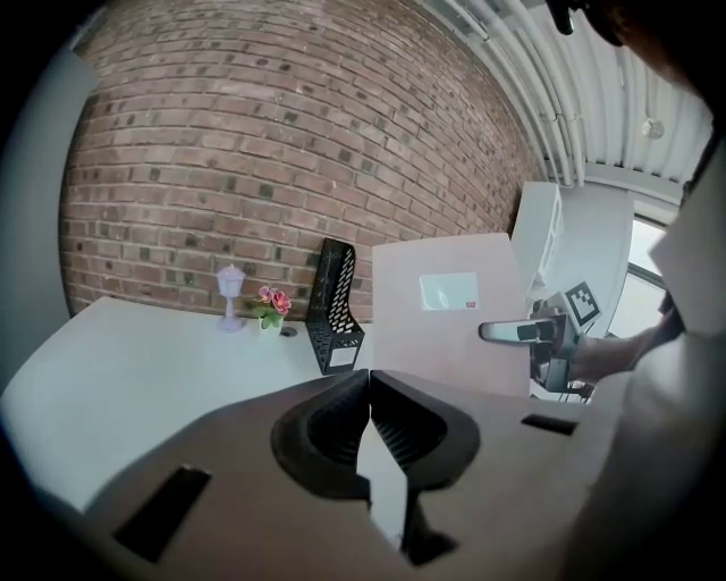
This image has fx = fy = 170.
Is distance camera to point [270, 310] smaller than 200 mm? No
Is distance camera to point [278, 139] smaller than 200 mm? No
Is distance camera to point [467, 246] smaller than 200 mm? No
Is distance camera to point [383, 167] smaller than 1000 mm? Yes
